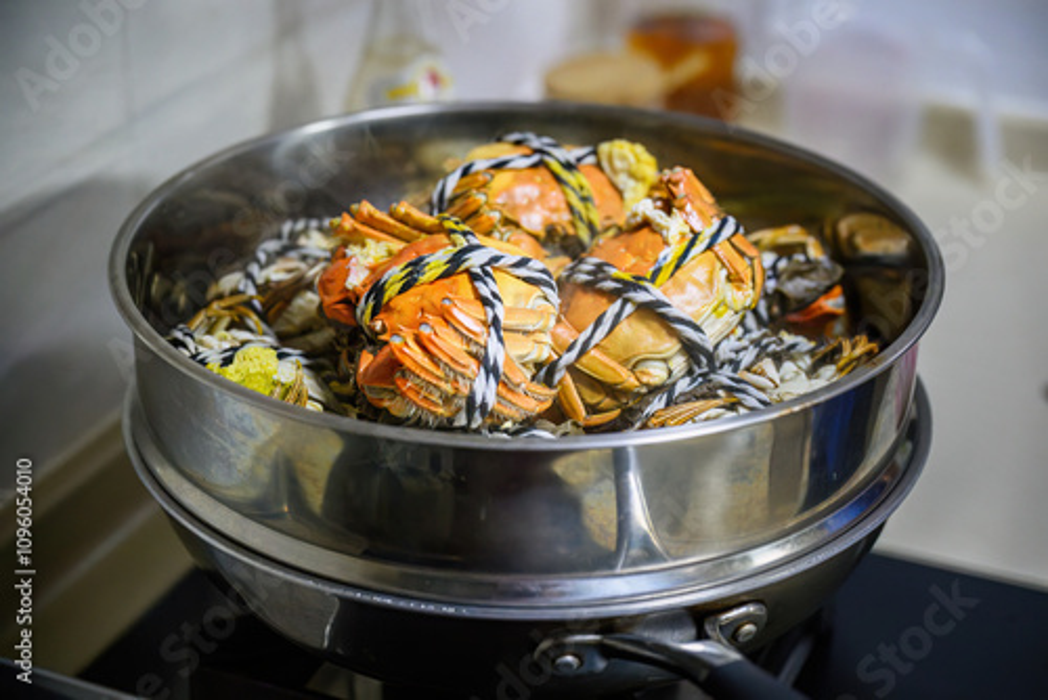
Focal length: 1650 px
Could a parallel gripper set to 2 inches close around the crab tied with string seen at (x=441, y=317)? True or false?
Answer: false
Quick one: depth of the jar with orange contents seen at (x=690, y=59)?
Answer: around 45 inches
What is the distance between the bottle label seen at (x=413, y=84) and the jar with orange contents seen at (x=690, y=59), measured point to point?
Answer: around 11 inches
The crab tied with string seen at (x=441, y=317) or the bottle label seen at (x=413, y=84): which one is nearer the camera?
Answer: the crab tied with string
